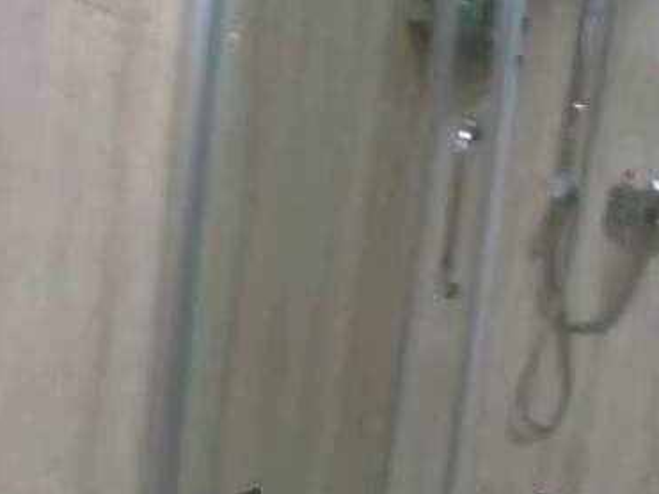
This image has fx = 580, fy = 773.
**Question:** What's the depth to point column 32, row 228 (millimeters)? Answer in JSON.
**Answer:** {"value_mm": 750}

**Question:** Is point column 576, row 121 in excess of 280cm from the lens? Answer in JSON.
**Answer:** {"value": false}

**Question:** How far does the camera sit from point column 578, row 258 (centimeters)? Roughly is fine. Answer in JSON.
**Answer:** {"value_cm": 125}

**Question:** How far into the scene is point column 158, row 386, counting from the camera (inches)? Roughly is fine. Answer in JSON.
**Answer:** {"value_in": 35}

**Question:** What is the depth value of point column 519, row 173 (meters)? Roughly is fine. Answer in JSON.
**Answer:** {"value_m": 1.14}

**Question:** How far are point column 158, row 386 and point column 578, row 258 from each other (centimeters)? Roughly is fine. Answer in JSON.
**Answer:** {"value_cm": 90}

